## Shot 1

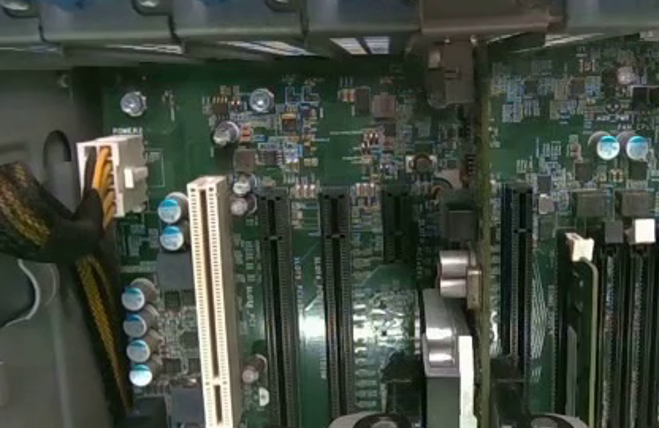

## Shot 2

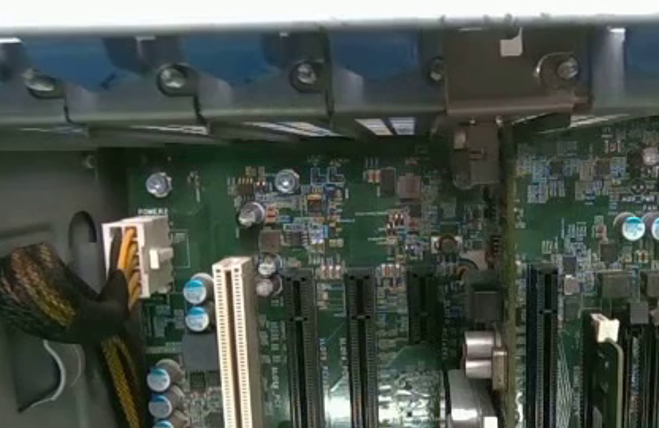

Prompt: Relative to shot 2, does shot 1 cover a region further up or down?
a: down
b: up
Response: a

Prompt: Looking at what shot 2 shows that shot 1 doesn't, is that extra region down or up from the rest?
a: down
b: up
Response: b

